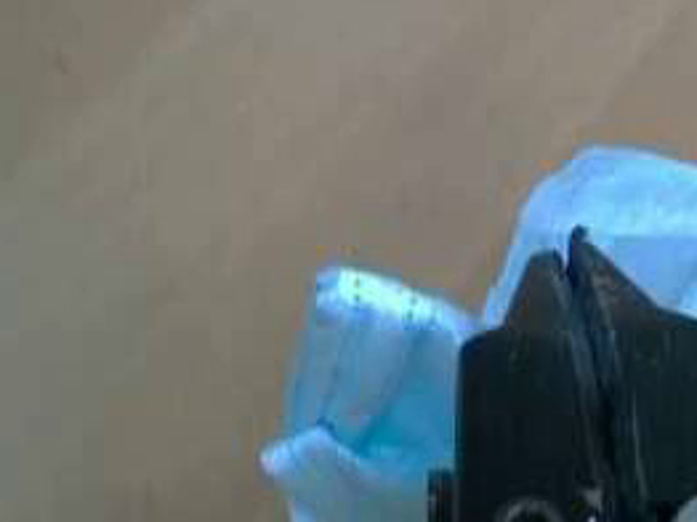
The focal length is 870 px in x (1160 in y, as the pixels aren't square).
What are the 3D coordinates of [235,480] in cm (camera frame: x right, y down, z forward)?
(-3.0, 4.6, 24.6)

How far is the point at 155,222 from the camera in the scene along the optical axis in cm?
29.8

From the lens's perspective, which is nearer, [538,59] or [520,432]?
[520,432]

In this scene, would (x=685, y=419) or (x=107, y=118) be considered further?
(x=107, y=118)

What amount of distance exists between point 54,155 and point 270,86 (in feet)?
0.252

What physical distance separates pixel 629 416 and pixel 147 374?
191 mm

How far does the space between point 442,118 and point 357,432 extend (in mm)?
153

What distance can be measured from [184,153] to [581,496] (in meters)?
0.237

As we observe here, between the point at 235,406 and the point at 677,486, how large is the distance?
0.179 metres

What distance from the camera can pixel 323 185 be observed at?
0.957ft

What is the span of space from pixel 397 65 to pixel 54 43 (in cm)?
13.5

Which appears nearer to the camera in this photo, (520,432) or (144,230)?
(520,432)

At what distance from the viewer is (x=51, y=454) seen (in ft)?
0.860

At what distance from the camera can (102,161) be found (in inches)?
12.48

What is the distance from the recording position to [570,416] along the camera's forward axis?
0.103 meters

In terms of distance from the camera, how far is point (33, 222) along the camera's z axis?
1.012 ft

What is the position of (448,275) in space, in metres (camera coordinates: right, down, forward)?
(0.031, 0.004, 0.263)

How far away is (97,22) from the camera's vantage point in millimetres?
354

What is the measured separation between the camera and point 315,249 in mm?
279

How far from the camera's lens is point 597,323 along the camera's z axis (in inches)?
4.76

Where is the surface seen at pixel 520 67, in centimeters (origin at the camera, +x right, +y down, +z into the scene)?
(6.1, -5.1, 30.1)
